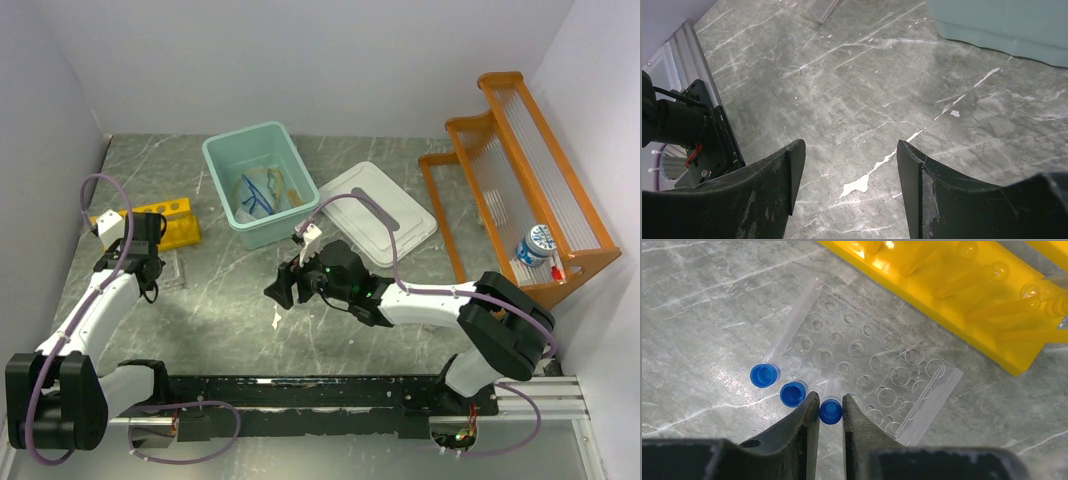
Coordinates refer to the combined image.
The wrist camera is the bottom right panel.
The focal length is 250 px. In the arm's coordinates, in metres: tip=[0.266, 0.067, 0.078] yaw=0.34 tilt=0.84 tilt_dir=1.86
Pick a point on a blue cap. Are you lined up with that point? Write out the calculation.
Blue cap: at (831, 412)
Spot straight below the gripper: (831, 398)
Gap right in the image ~ -0.001 m
Gap up in the image ~ -0.004 m
Image right, in the arm's axes = (cos(yaw), sin(yaw)) = (cos(0.34), sin(0.34)) = (0.943, 0.333)
Image up, in the arm's axes = (-sin(yaw), cos(yaw)) = (-0.333, 0.943)
Move = gap right * image right + gap up * image up = -0.001 * (0.943, 0.333) + (-0.004) * (-0.333, 0.943) = (0.000, -0.004) m
Goal = tip + move = (0.266, 0.067) + (0.000, -0.004) = (0.266, 0.063) m
Length of the move = sqrt(0.000**2 + (-0.004)**2) = 0.004 m
Lined up (within 0.02 m)? 0.004 < 0.02, so yes
